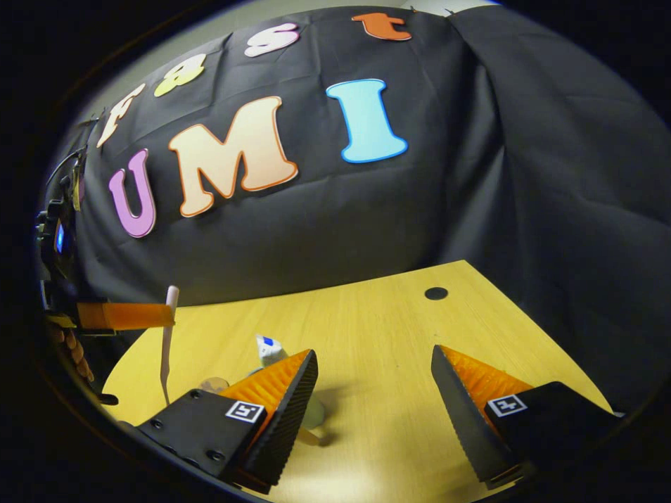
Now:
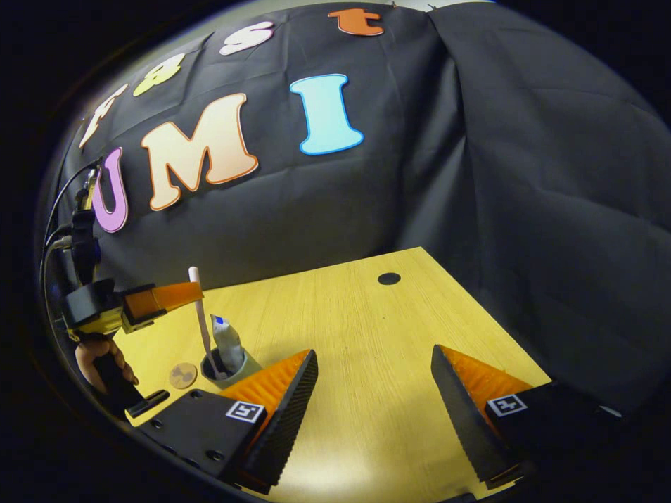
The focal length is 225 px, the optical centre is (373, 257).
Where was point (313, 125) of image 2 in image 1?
[354, 132]
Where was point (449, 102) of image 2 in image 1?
[486, 109]
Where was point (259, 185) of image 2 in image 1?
[299, 193]
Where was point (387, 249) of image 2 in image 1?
[431, 262]
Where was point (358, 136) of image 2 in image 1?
[401, 144]
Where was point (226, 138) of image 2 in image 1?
[263, 143]
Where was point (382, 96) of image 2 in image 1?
[421, 103]
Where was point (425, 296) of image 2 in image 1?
[475, 312]
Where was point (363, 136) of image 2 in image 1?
[407, 145]
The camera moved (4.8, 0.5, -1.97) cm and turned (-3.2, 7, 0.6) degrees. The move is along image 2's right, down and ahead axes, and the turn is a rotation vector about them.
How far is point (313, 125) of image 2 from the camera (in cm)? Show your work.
In image 1: (354, 132)
Lens distortion: too large to triangulate
Estimated depth ≈ 50.7 cm
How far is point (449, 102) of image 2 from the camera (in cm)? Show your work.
In image 1: (486, 109)
Lens distortion: too large to triangulate
Estimated depth ≈ 55.7 cm
